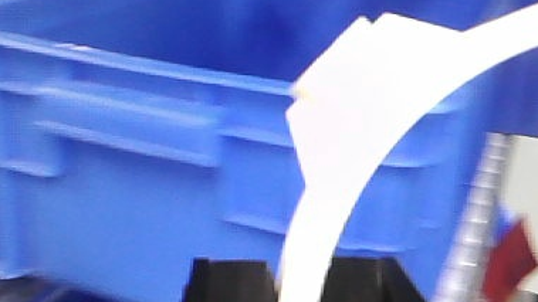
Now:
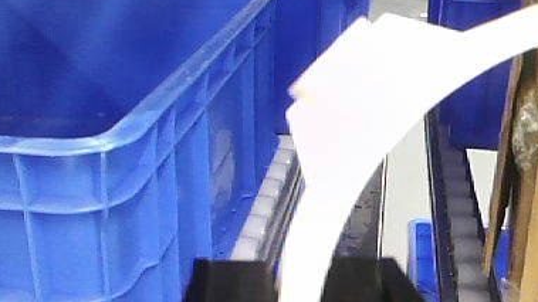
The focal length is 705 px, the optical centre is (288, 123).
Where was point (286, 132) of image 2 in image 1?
[497, 129]
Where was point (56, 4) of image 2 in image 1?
out of view
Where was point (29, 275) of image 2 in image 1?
hidden
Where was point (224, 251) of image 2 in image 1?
[451, 231]
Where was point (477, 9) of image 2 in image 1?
out of view
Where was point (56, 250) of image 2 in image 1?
[371, 194]
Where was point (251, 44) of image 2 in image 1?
hidden
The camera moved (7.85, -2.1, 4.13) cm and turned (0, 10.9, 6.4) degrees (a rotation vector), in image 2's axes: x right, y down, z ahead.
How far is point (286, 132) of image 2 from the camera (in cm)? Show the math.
Same point in image 1: (497, 129)
Lens distortion: small
With the camera's turn undone = (497, 129) rotated by (0, -10.9, -6.4) degrees = (357, 114)
Shift in x = 357 - 286 = 71 px
Pixels from centre = 357 - 288 = 69 px
Depth = (focal length × move right - pixels from centre × move ahead) / shift = (705 × 7.85 - 69 × 4.13) / 71 = (5534.25 - 284.97) / 71 = 5249.28 / 71 = 73.9 cm
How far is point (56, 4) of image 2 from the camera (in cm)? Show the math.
Same point in image 1: out of view, so can't triangulate
Estimated depth ≈ 69.3 cm
